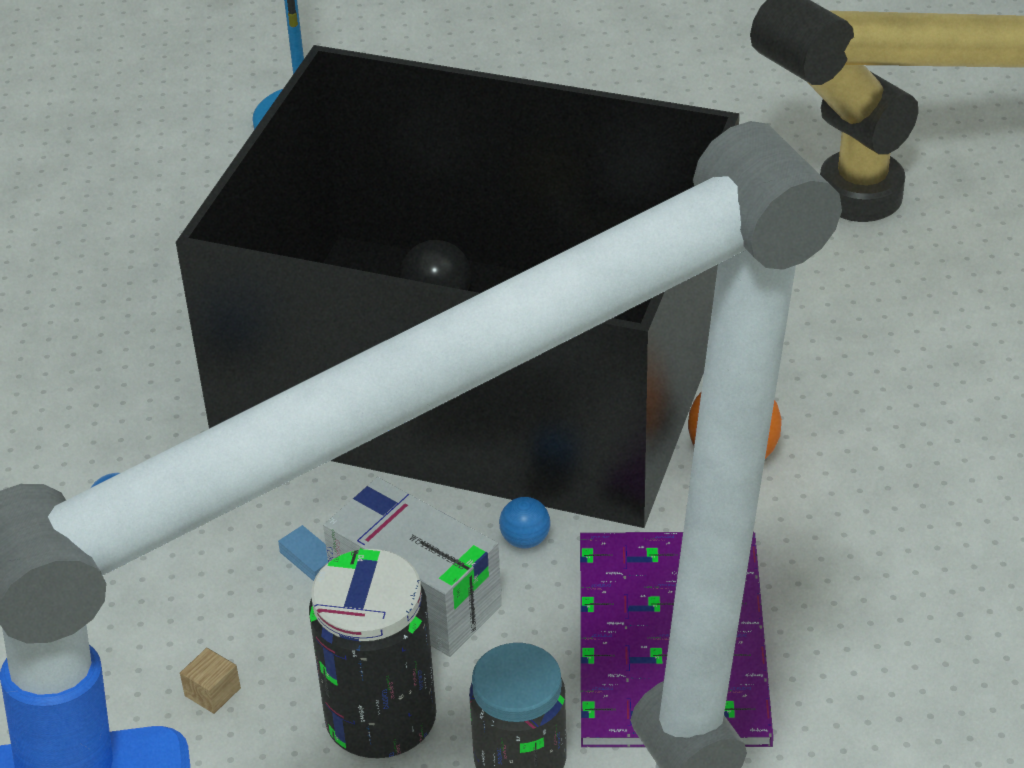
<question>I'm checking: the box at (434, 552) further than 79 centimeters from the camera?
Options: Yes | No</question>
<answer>Yes</answer>
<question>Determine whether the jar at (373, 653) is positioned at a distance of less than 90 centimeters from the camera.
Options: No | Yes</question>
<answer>No</answer>
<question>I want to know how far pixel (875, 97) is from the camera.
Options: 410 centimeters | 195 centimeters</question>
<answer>195 centimeters</answer>
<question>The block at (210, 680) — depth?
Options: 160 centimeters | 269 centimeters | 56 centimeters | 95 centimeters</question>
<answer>160 centimeters</answer>
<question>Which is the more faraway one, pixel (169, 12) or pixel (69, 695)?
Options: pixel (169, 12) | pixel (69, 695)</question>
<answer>pixel (169, 12)</answer>
